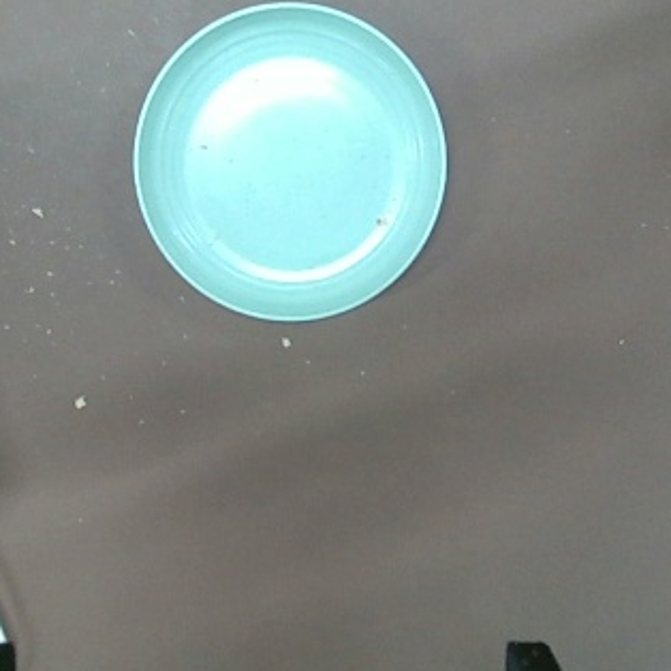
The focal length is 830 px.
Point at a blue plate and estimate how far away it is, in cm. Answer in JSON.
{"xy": [289, 144], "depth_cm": 53.7}
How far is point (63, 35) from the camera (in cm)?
52.0
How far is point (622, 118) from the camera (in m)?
0.544
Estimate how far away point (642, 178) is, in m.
0.554
